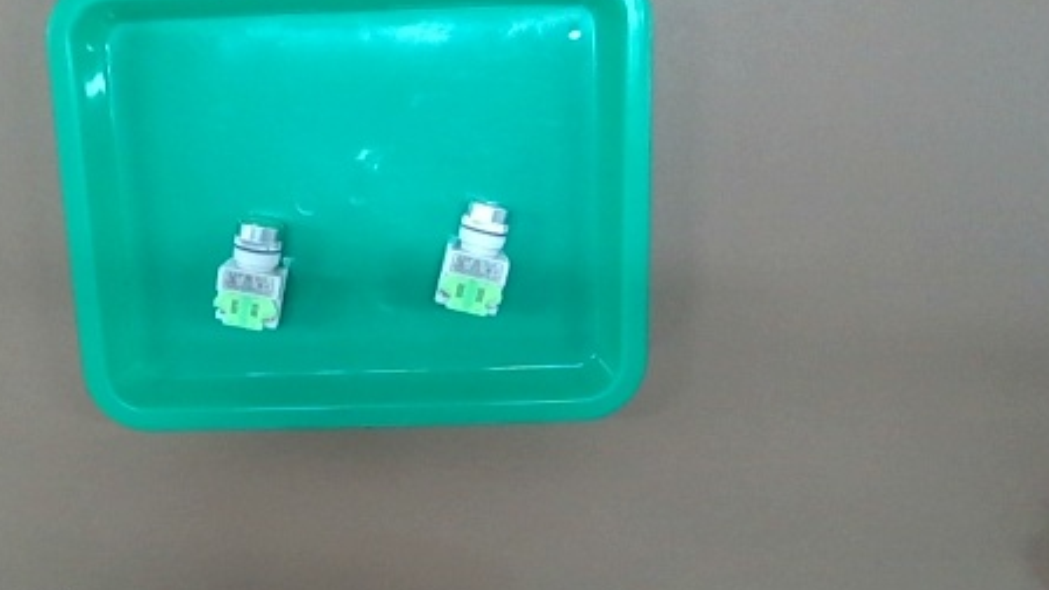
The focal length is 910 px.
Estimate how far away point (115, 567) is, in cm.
59.6
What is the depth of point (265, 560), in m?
0.592
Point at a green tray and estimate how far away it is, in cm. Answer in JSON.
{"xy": [336, 101], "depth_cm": 52.9}
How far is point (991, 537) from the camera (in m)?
0.576
